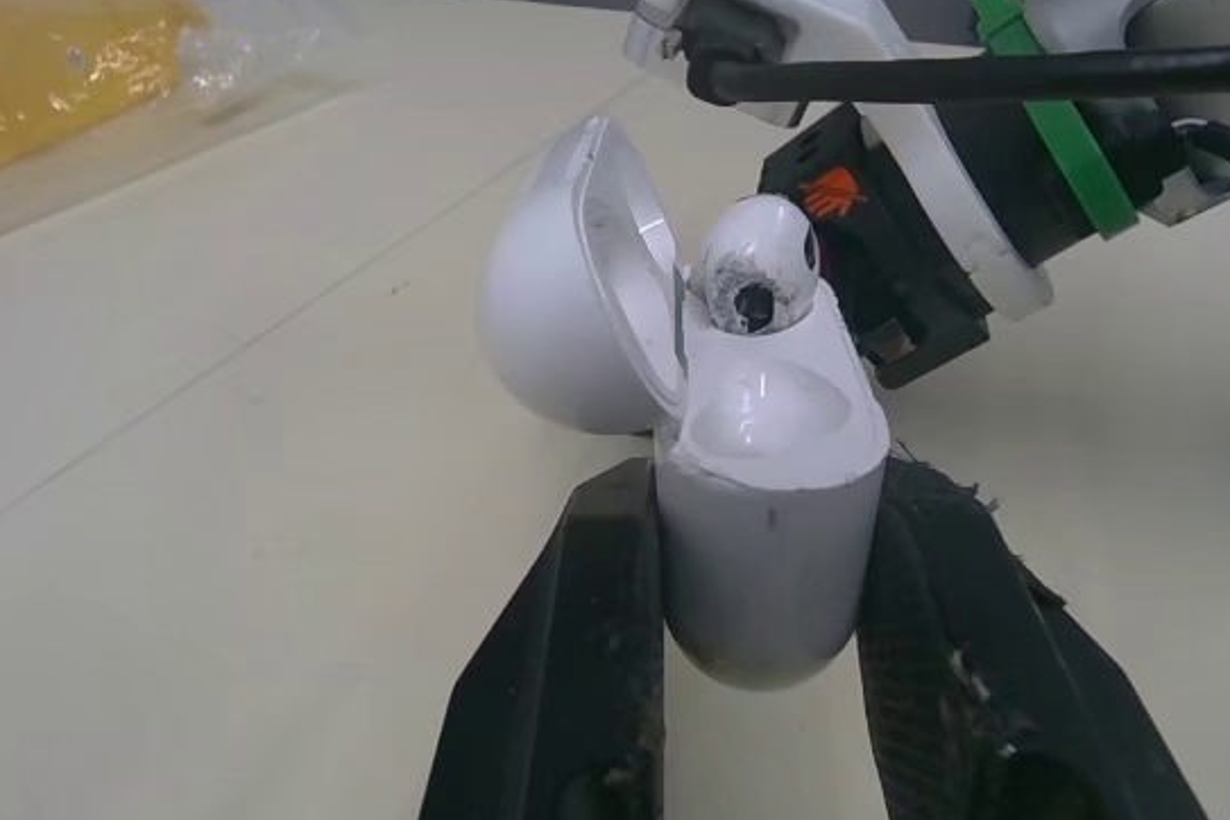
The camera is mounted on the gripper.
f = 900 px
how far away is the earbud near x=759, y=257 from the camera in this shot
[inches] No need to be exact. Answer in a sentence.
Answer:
Along the camera's viewing axis, the earbud near x=759, y=257 is 3in out.
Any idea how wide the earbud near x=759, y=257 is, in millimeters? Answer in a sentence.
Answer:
To fit around the earbud near x=759, y=257, the fingers should spread 11mm.
